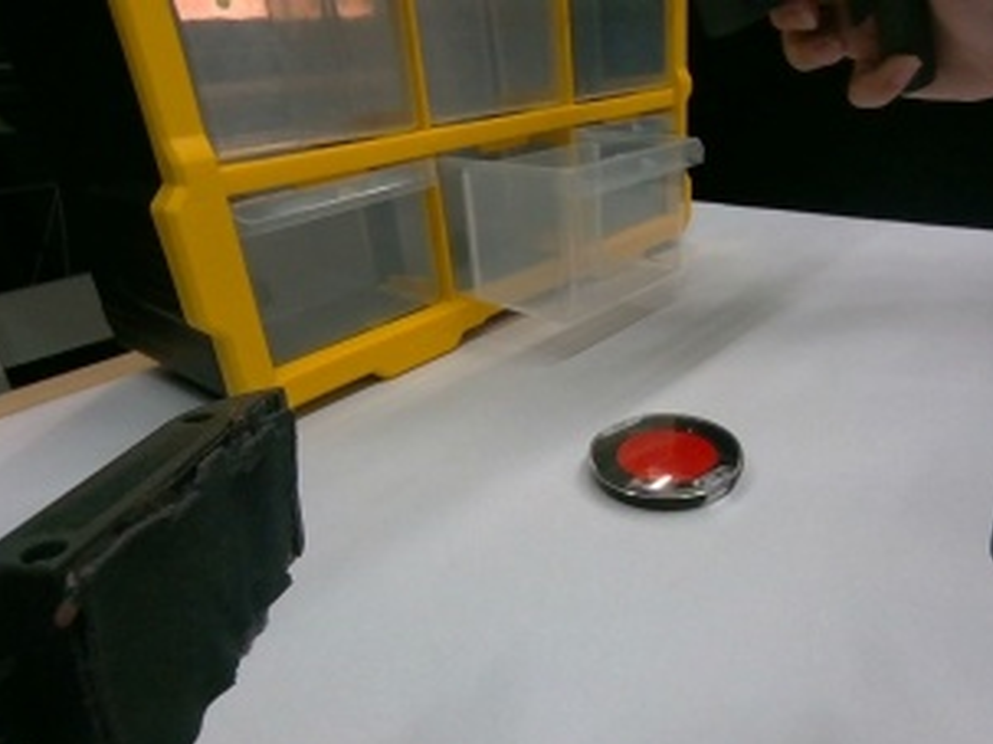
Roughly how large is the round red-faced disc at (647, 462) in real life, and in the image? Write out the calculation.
Actual span: about 5.8 cm
Opposite edges: (591, 462), (739, 462)
Span in pixels = 739 - 591 = 148 px
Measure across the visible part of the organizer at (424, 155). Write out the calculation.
Actual span: about 28.3 cm
Opposite edges: (152, 203), (686, 203)
Span in pixels = 686 - 152 = 534 px
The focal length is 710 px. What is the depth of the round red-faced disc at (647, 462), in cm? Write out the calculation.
Distance = focal length * actual span / span in pixels = 710 * 5.8 / 148 = 27.8 cm
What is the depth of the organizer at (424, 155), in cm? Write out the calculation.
Distance = focal length * actual span / span in pixels = 710 * 28.3 / 534 = 37.6 cm
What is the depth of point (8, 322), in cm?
142.7
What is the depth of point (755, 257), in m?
0.55
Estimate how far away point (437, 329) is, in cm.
40.1
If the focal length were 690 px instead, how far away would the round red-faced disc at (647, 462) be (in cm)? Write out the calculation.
Distance = focal length * actual span / span in pixels = 690 * 5.8 / 148 = 27.0 cm
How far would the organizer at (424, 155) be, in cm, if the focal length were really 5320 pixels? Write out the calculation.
Distance = focal length * actual span / span in pixels = 5320 * 28.3 / 534 = 281.9 cm
